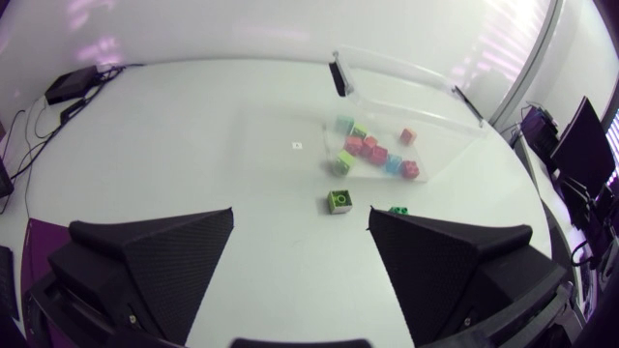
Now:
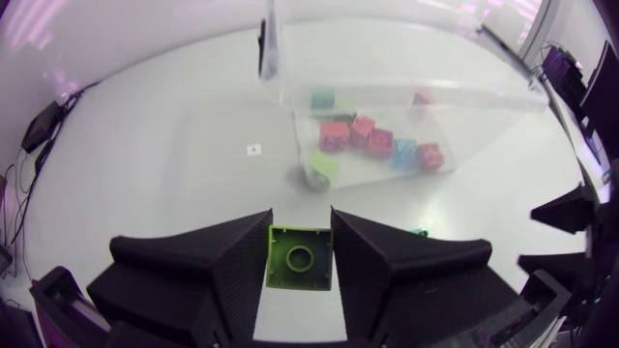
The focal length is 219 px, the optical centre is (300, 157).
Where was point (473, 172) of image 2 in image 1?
[440, 188]
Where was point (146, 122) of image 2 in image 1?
[206, 108]
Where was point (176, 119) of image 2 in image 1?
[235, 112]
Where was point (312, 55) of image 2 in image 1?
[337, 94]
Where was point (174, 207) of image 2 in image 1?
[234, 170]
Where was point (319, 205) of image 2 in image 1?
[339, 185]
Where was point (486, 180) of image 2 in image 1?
[449, 195]
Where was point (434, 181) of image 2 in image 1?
[412, 187]
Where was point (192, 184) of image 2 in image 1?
[251, 158]
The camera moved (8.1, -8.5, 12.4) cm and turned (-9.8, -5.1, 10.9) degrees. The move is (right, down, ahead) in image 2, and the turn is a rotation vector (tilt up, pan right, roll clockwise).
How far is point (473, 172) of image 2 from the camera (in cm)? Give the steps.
Same point in image 1: (440, 188)
Lens distortion: too large to triangulate
Depth ≈ 26.0 cm
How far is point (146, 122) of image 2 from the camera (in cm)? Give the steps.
Same point in image 1: (206, 108)
Lens distortion: too large to triangulate
Depth ≈ 31.9 cm
